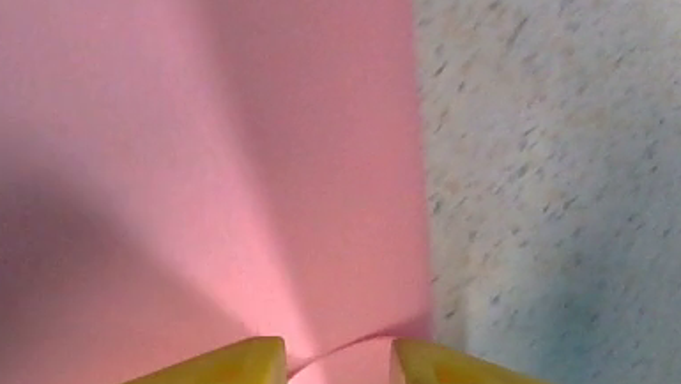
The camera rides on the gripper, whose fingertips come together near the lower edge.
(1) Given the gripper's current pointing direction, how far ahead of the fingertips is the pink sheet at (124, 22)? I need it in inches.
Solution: roughly 1.3 inches
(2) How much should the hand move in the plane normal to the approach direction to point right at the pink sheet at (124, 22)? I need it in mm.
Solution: left: 33 millimetres, up: 39 millimetres
